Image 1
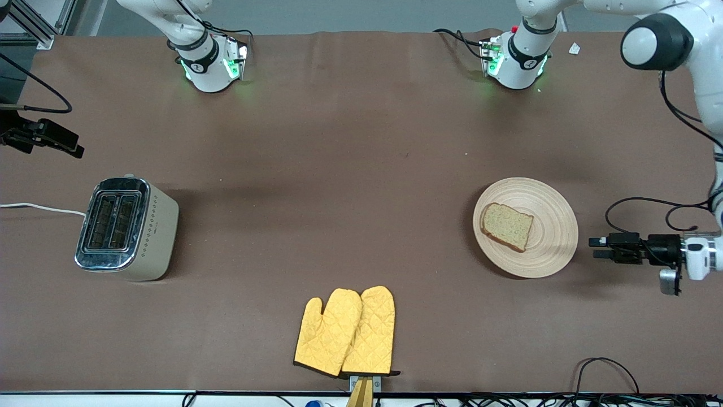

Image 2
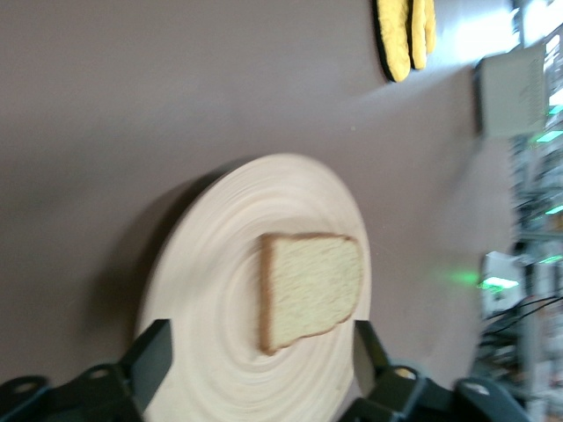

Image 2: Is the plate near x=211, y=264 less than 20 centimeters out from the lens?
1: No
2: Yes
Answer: 1
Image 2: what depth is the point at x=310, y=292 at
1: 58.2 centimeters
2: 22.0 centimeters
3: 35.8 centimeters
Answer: 3
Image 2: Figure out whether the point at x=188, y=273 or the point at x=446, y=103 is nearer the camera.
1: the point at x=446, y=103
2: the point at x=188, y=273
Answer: 2
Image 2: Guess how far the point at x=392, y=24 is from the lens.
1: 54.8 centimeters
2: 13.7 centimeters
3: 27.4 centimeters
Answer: 1
